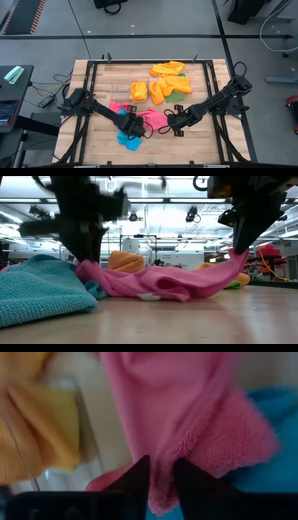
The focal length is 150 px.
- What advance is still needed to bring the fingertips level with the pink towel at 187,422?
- approx. 0.9 centimetres
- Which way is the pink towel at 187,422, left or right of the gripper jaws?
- right
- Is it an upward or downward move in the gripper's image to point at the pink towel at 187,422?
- up
